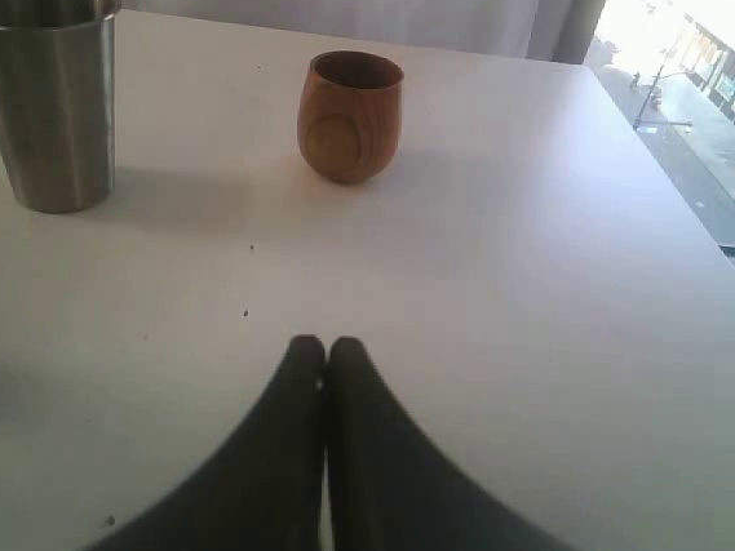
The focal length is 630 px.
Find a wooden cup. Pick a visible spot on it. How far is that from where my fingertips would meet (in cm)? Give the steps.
Where the fingertips would meet: pixel (328, 411), depth ≈ 12.0 cm
Wooden cup: pixel (350, 116), depth ≈ 41.6 cm
Forward = object depth - fingertip depth = 41.6 - 12.0 = 29.6 cm
Right of the fingertips ≈ 1.9 cm
Down from the fingertips ≈ -10.9 cm
Straight-line distance = √(forward² + right² + down²) = √(29.6² + 1.9² + (-10.9)²) = 31.6 cm
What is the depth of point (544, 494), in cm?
27.7
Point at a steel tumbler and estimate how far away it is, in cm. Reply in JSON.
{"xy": [39, 93], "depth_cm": 33.6}
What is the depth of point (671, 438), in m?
0.310
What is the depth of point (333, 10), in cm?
74.4
